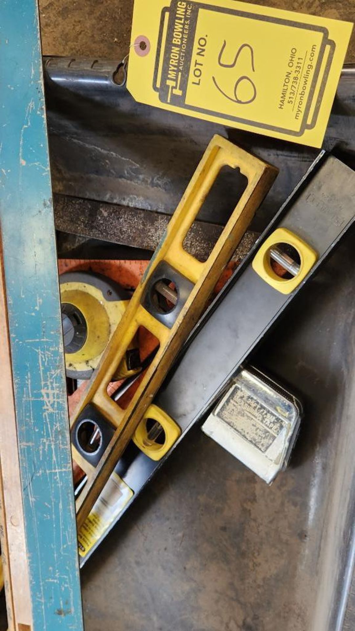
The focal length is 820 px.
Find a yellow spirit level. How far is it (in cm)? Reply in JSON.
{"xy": [159, 315], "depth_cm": 62.5}
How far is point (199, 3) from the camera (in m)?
0.552
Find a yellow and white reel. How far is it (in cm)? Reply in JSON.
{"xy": [92, 323], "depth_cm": 68.7}
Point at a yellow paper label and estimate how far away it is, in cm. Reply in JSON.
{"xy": [103, 513], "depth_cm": 68.6}
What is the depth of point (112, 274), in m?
0.707
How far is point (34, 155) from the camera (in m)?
0.566
